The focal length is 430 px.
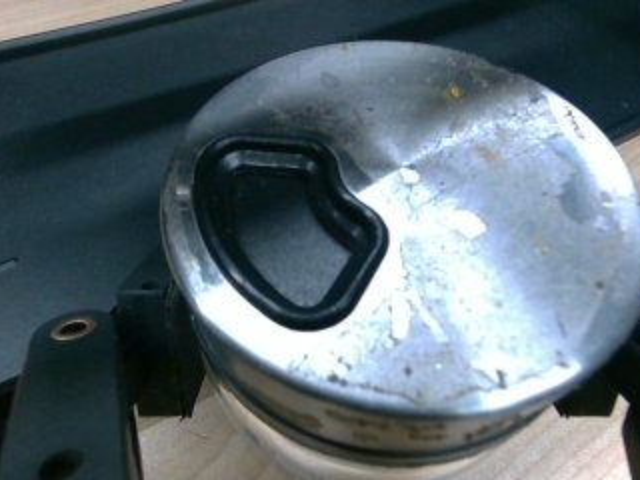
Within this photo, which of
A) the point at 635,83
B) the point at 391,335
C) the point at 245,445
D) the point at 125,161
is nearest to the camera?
the point at 391,335

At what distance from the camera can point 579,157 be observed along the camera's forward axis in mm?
74

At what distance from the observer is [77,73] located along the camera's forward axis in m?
0.224

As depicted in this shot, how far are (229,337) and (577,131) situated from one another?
0.069 metres

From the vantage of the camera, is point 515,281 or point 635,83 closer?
point 515,281

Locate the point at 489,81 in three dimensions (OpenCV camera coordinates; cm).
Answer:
(3.3, -3.1, 8.4)

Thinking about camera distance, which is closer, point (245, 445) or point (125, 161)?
point (245, 445)

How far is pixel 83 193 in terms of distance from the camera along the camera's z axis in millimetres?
180

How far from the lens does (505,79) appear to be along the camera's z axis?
8.4 cm

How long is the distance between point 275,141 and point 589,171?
5.4 cm

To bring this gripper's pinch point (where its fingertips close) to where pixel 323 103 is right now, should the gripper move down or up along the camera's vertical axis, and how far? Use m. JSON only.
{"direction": "up", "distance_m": 0.032}

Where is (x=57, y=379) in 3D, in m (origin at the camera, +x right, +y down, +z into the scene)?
(-0.037, 0.020, 0.061)

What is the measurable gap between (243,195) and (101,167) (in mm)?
143

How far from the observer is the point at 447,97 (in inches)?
3.21

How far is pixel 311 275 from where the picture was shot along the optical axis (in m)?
0.066

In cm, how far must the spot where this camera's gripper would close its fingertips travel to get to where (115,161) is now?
13.4

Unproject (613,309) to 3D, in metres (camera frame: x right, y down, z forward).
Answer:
(0.042, 0.010, 0.061)

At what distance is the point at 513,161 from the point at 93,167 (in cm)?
17.5

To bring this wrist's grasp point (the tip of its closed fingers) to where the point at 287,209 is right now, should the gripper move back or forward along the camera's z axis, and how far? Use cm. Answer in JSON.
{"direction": "back", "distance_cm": 4.1}

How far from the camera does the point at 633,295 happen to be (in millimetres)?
62

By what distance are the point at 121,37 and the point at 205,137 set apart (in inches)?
8.45

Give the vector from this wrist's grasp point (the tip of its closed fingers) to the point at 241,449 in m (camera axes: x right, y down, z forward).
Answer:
(-0.037, 0.062, 0.028)

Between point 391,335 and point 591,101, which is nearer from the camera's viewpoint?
point 391,335

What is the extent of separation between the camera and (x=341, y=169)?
7.3cm

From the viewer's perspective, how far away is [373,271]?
0.064m

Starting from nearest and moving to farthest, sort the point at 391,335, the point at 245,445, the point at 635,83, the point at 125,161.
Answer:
1. the point at 391,335
2. the point at 245,445
3. the point at 125,161
4. the point at 635,83

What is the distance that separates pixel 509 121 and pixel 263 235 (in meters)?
0.049
